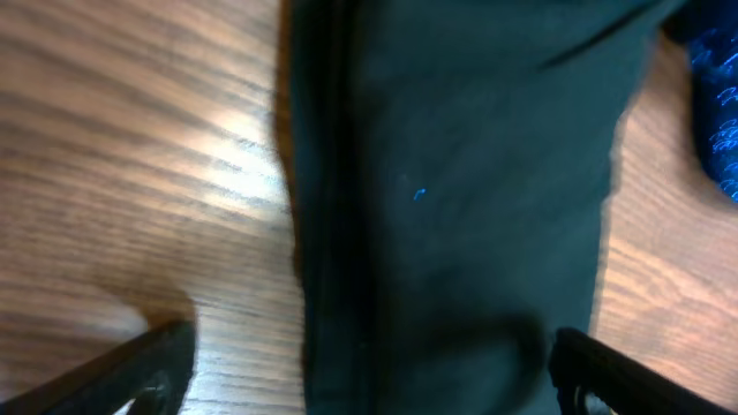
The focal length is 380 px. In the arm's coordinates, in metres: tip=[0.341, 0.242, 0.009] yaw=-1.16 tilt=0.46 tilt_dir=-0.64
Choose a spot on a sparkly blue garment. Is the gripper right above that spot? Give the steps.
Sparkly blue garment: at (713, 50)
Going straight down, the gripper lands at: (345, 312)
Error right in the image: about 0.147 m
Error up in the image: about 0.083 m
Image right, in the arm's axes = (cos(yaw), sin(yaw)) = (cos(-1.16), sin(-1.16)) = (0.399, -0.917)
Image up, in the arm's axes = (-sin(yaw), cos(yaw)) = (0.917, 0.399)
Move = error right * image right + error up * image up = 0.147 * (0.399, -0.917) + 0.083 * (0.917, 0.399) = (0.135, -0.102) m
Target = tip + move = (0.341, 0.242) + (0.135, -0.102) = (0.476, 0.140) m
Length of the move = sqrt(0.135^2 + (-0.102)^2) = 0.169 m
Lined up (within 0.02 m)? 0.169 >= 0.02, so no
